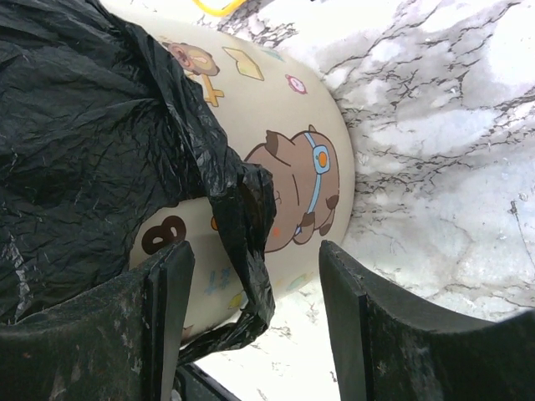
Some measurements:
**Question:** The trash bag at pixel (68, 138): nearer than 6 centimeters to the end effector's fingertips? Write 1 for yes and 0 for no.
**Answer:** 0

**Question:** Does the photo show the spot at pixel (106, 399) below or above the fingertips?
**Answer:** below

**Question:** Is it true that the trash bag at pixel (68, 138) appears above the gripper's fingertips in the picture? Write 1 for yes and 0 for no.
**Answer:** 1

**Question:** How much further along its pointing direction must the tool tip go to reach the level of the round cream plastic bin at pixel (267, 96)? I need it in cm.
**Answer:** 8.9 centimeters

